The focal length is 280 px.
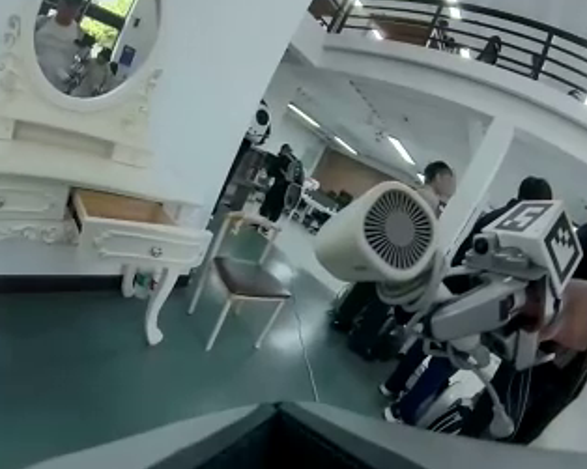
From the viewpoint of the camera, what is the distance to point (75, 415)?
709 mm

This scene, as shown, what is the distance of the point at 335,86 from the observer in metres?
4.533

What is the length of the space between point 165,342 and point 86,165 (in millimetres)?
930

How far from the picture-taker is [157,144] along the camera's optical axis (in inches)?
49.72

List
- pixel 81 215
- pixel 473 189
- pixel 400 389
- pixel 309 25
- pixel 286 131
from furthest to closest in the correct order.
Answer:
pixel 286 131
pixel 309 25
pixel 473 189
pixel 400 389
pixel 81 215

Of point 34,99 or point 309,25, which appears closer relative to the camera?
point 34,99

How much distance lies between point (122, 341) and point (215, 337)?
1.790ft

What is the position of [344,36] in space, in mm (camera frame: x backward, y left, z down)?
(-3310, -687, -2553)

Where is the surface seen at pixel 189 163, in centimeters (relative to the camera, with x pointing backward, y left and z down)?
(-145.1, 55.0, -39.3)

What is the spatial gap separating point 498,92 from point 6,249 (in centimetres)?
379.5

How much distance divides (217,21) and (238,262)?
1.269 meters

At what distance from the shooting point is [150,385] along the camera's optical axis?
100.7 cm

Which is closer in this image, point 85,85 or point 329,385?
point 85,85

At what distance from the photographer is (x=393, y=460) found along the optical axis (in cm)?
6.0

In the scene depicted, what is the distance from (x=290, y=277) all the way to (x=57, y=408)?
249.7cm

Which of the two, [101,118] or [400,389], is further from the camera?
[400,389]

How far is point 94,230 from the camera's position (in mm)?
610

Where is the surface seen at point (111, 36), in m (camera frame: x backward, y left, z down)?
(-0.897, 0.701, -0.824)

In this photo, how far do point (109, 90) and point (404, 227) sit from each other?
1305mm

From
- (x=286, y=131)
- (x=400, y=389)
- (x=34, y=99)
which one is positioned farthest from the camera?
(x=286, y=131)

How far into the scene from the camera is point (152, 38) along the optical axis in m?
1.013

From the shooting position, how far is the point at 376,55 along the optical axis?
3.067 m

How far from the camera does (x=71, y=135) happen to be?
3.004 ft
